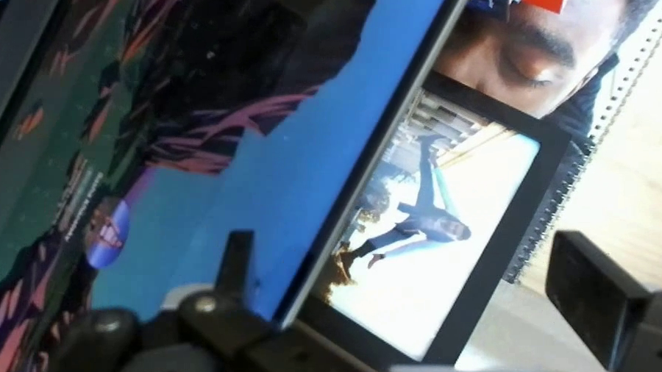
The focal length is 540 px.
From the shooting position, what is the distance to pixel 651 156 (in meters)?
0.417

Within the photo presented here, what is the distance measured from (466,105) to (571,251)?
22.9 centimetres

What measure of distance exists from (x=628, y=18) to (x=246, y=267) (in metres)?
0.407

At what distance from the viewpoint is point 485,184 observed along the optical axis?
1.119 feet

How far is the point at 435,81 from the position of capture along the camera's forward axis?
37.7cm

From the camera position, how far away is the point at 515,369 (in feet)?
1.366

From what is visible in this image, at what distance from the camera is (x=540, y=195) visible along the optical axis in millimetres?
336

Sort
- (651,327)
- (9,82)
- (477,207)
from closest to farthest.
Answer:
(651,327)
(9,82)
(477,207)

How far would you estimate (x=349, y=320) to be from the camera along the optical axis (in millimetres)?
305

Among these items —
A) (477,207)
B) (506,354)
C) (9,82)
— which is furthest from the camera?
(506,354)

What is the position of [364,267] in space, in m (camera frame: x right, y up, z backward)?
(0.019, -0.048, -0.320)

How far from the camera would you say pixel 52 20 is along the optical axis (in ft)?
0.931

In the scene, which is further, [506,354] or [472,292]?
[506,354]

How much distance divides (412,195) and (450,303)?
0.070 m

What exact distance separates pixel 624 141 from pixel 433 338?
23.4 centimetres

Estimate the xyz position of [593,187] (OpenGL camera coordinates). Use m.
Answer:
(0.197, -0.001, -0.420)

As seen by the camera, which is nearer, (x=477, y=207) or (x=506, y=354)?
(x=477, y=207)

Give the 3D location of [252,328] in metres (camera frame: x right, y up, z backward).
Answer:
(-0.015, -0.028, -0.105)

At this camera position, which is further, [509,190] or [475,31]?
[475,31]

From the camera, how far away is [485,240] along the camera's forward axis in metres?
0.325

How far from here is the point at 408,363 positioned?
292 mm

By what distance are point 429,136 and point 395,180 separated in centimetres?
4.0
